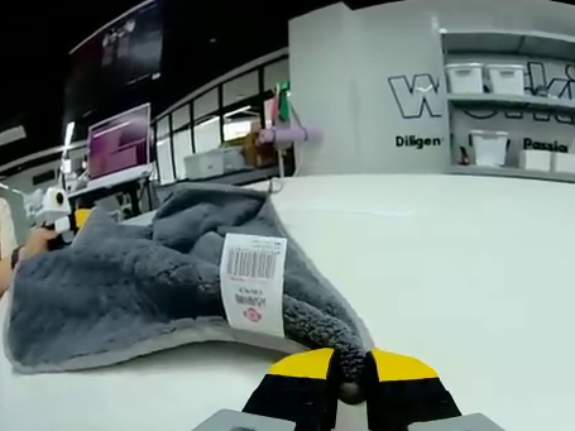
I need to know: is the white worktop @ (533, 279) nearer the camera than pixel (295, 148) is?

yes

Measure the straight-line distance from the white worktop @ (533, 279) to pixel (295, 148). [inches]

117.0 inches

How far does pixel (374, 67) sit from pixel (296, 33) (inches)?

42.0 inches

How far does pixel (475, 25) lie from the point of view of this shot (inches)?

65.4 inches

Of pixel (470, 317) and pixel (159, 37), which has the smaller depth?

pixel (470, 317)

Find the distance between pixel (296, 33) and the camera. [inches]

105.2 inches

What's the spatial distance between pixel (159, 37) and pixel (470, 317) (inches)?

40.4 inches

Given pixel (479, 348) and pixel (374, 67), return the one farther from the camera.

pixel (374, 67)

